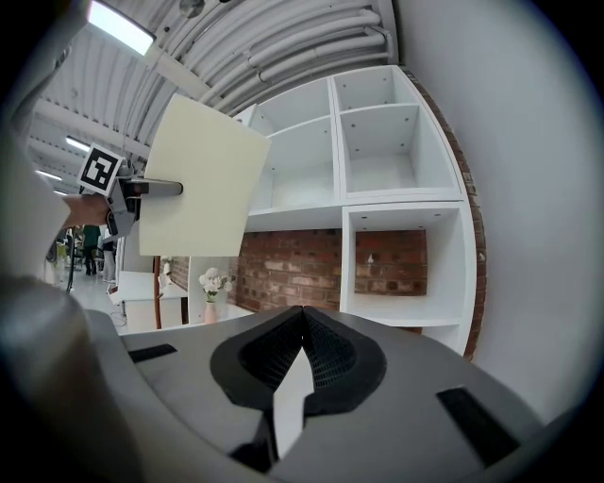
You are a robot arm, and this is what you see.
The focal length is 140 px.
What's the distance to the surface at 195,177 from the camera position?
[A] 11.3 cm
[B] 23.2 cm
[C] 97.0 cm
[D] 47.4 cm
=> B
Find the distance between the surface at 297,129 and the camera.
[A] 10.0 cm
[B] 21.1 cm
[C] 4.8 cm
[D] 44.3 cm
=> D
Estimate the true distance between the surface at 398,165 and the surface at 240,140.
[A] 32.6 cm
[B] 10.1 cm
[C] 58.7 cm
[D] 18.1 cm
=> C
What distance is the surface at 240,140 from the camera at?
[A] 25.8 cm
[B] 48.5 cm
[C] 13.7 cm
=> A
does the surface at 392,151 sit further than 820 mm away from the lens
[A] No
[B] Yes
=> A
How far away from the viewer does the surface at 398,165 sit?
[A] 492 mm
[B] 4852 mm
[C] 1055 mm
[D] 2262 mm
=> A
